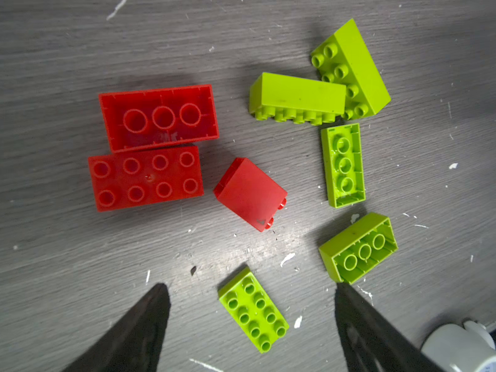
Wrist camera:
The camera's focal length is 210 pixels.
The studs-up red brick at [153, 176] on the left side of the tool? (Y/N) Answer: Y
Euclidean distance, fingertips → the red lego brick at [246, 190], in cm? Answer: Roughly 6.0 centimeters
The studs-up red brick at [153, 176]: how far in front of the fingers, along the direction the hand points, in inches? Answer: Roughly 2.2 inches
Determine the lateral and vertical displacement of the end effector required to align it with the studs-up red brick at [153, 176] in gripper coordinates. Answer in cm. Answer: Left: 5.9 centimeters and up: 3.0 centimeters
